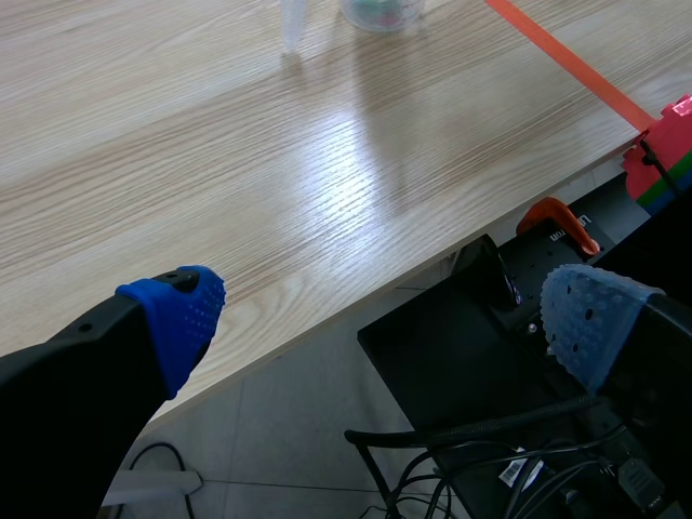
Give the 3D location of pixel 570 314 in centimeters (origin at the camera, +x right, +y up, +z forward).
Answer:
(5.6, -1.2, 10.7)

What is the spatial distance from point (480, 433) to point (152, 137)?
40.0 centimetres

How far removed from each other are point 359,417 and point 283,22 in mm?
848

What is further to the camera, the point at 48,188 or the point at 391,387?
the point at 391,387

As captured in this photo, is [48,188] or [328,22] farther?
[328,22]

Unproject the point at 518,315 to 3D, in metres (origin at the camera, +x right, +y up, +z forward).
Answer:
(0.193, -0.054, 0.484)

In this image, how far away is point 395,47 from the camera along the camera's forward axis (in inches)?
13.99

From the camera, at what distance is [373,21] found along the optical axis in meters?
0.351

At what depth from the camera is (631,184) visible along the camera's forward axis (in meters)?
0.342

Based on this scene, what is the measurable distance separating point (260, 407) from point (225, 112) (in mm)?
811

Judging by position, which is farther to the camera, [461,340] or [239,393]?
[239,393]

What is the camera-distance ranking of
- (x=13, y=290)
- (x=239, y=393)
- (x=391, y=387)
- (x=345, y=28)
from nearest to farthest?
(x=13, y=290) < (x=345, y=28) < (x=391, y=387) < (x=239, y=393)

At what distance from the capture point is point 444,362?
479 millimetres

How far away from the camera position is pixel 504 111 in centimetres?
32.6

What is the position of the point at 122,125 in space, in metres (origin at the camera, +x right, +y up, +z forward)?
(-0.170, 0.107, 0.316)

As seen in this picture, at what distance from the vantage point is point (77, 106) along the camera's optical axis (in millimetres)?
324

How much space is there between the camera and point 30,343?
0.246 metres

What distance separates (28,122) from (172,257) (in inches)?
6.72

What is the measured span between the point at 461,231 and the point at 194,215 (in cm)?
17.8

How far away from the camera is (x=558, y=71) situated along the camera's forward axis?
34.6cm

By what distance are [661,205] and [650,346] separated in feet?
1.025

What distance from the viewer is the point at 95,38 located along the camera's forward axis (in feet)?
1.171

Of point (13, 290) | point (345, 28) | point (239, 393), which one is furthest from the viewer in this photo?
point (239, 393)
